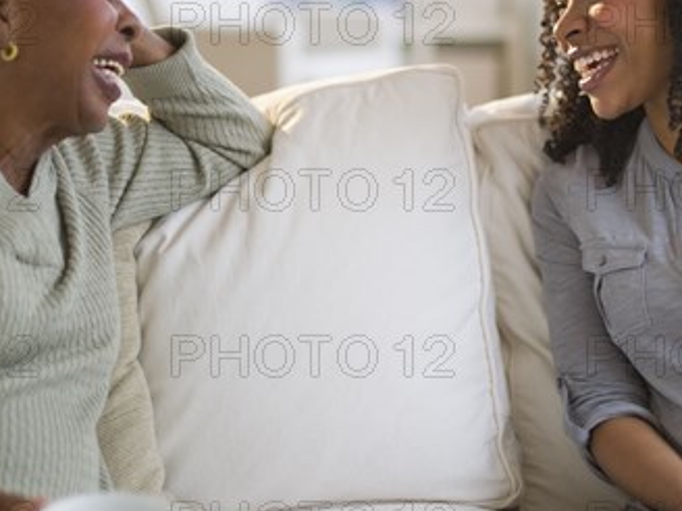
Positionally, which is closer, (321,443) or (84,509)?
(84,509)

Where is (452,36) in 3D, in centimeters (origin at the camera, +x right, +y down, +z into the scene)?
(40, -78, 565)

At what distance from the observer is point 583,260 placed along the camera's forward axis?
178 cm

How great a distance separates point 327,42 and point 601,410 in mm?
3958

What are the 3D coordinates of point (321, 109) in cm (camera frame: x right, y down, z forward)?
(-2, -18, 192)

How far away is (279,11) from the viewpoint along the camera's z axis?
14.8ft

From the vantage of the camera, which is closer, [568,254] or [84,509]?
[84,509]

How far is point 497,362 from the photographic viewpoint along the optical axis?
73.7 inches

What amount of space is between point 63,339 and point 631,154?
26.5 inches

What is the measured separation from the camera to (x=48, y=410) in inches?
62.9

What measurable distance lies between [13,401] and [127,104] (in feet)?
1.80

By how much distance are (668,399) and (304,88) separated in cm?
59

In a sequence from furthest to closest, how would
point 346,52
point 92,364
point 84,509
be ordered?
point 346,52 > point 92,364 > point 84,509

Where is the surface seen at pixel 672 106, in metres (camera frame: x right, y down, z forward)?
(0.37, -0.16, 1.76)

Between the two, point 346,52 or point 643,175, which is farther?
point 346,52

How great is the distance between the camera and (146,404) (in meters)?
1.77

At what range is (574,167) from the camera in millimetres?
1835

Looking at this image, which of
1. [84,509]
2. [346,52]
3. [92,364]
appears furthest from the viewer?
[346,52]

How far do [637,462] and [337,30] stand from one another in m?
3.66

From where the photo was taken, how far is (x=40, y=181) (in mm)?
1671

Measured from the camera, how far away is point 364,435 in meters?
1.80

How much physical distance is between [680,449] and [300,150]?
560 millimetres

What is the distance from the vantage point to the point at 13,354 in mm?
1581
